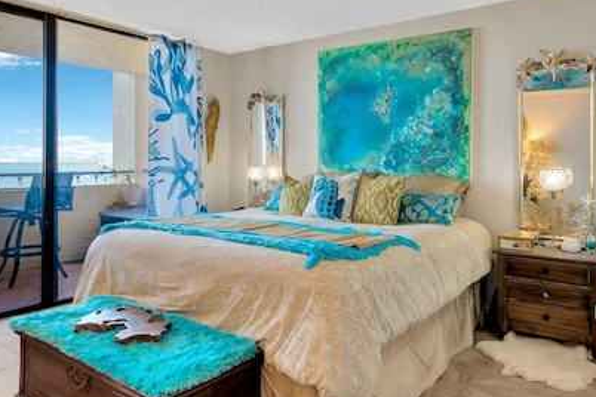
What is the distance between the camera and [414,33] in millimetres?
3647

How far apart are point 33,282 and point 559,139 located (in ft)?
14.4

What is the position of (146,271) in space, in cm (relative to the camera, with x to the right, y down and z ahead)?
(-83, 40, 262)

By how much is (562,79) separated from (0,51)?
439 centimetres

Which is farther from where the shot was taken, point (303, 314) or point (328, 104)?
point (328, 104)

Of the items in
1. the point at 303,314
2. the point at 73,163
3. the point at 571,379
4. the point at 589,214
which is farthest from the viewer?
the point at 73,163

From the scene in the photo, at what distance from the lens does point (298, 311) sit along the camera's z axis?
193cm

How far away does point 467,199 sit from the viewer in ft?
11.3

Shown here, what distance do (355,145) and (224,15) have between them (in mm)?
1613

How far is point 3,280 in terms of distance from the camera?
13.3 ft

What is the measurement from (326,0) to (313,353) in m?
2.63

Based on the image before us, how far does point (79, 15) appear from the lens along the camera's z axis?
4009 millimetres

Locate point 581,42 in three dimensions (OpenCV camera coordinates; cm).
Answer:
(202, -111, 284)

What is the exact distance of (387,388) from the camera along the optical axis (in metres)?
2.22

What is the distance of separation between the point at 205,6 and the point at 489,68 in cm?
234

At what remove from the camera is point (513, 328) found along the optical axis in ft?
9.74

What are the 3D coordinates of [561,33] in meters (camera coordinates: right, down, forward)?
(1.92, -1.20, 2.92)

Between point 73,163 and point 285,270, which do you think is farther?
point 73,163

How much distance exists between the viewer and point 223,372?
1911 millimetres

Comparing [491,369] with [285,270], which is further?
[491,369]

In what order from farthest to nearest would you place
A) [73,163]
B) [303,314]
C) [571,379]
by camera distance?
[73,163], [571,379], [303,314]

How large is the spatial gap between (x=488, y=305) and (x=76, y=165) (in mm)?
3722

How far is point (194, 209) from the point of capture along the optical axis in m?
4.83
